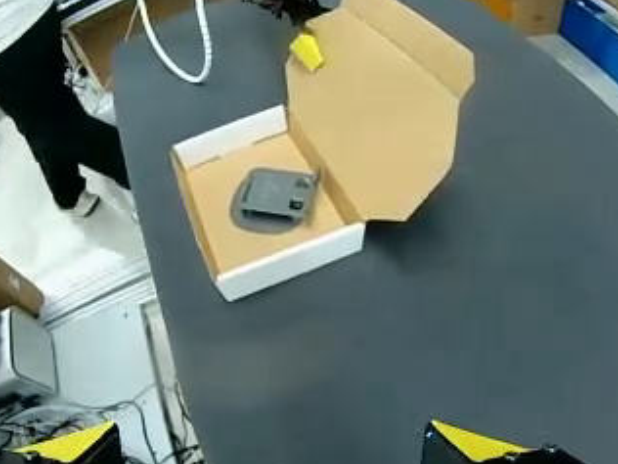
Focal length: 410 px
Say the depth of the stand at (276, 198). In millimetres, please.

425 millimetres

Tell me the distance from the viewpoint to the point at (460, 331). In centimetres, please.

34.3 centimetres

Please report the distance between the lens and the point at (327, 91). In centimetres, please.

42.4 centimetres

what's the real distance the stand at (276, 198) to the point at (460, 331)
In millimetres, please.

223 millimetres

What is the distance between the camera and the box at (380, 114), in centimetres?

37.0 centimetres

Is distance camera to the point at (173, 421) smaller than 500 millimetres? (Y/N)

N

